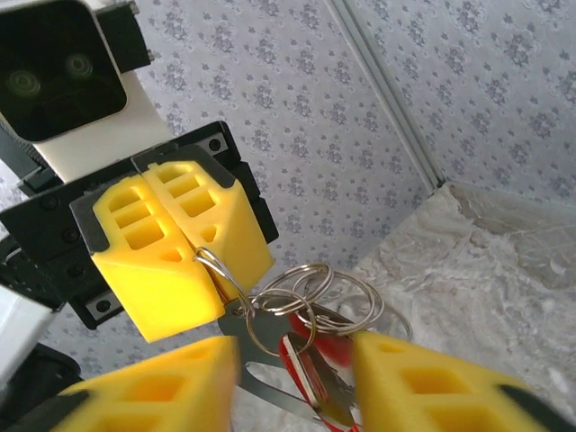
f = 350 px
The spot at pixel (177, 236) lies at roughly 10.3 centimetres from the camera.
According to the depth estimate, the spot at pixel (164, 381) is 7.2 centimetres from the camera.
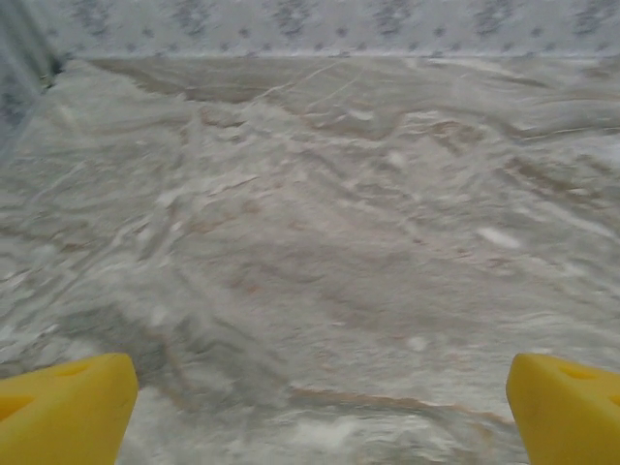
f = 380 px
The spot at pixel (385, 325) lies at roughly 26.0 centimetres from the camera.
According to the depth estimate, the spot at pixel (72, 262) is 28.9 centimetres from the camera.
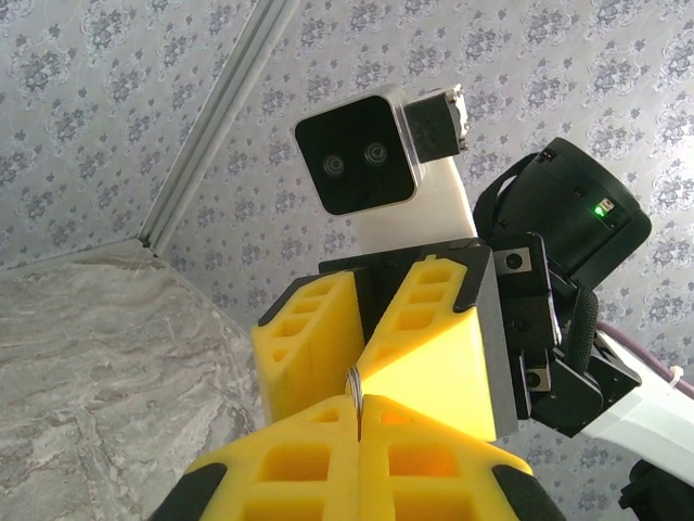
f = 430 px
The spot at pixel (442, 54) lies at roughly 63.9 centimetres from the camera.
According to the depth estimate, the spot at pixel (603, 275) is 23.6 centimetres from the camera.
